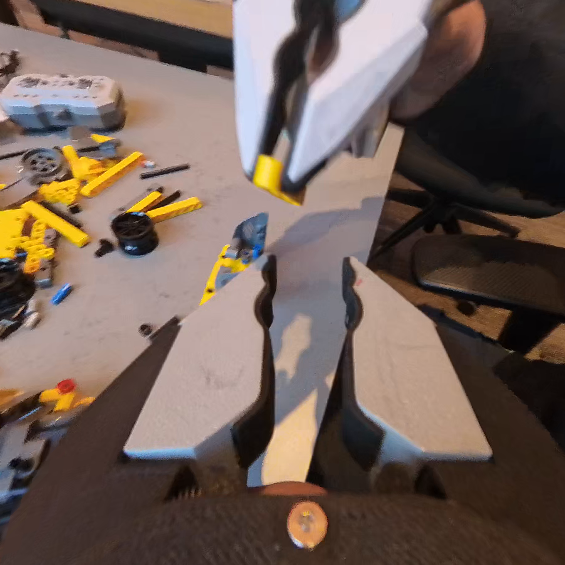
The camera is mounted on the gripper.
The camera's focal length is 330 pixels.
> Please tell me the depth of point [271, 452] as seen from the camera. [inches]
Maybe 7.5 inches.
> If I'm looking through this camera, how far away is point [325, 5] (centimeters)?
Close to 12.7 centimeters.
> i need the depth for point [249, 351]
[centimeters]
About 8.6 centimeters.
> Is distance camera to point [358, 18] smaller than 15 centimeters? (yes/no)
Yes
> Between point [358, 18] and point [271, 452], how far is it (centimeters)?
Looks like 20.1 centimeters.
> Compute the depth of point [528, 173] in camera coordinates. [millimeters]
Close to 257 millimeters.
